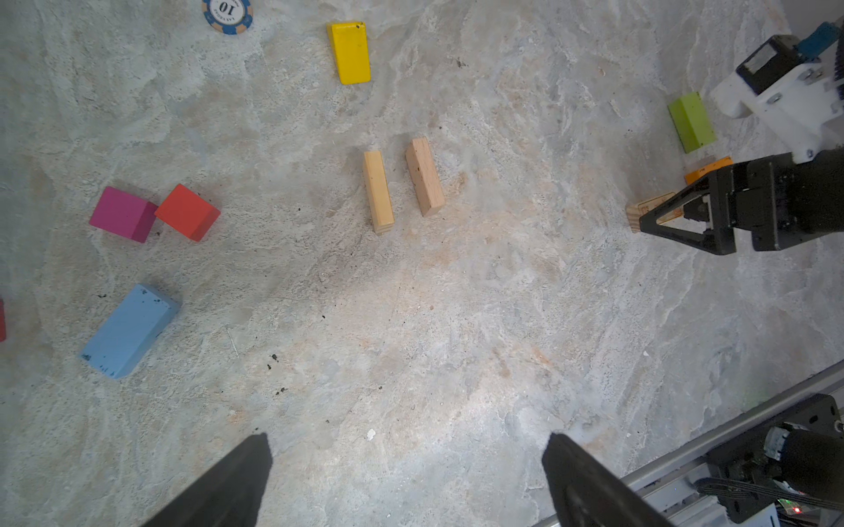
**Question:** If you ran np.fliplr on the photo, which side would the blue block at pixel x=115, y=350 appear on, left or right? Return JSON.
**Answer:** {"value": "right"}

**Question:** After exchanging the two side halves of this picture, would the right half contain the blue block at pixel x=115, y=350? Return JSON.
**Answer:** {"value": "yes"}

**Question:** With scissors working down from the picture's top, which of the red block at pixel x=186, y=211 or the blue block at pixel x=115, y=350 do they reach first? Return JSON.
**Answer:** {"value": "the red block"}

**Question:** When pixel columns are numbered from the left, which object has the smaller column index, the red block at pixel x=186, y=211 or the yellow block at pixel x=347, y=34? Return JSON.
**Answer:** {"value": "the red block"}

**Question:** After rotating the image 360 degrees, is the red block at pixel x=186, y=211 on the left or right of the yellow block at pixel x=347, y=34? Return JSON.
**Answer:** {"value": "left"}

